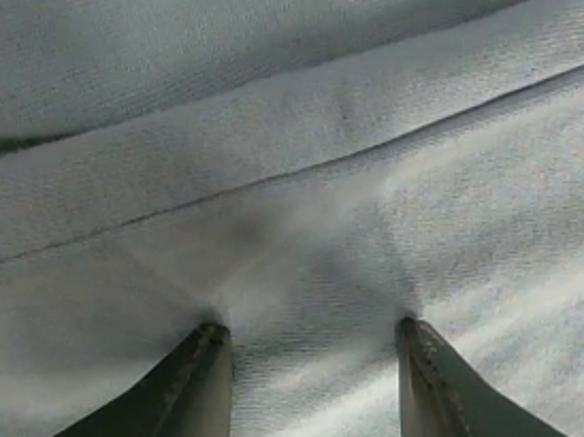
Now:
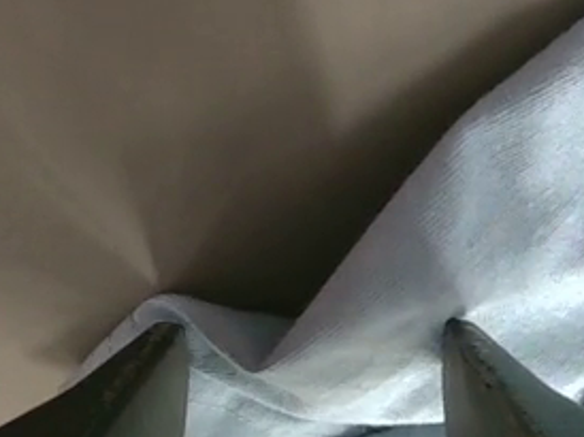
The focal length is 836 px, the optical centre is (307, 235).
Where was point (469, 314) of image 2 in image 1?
moved
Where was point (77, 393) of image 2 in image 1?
on the gripper
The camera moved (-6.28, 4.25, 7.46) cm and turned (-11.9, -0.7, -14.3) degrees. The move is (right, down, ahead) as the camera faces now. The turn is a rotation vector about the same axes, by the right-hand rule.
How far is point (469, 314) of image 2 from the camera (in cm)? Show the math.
In image 1: it moved, so can't triangulate
Depth by eye: about 14.4 cm
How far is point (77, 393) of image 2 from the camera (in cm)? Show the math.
In image 1: it moves with the camera, so can't triangulate
Depth by eye: about 10.8 cm
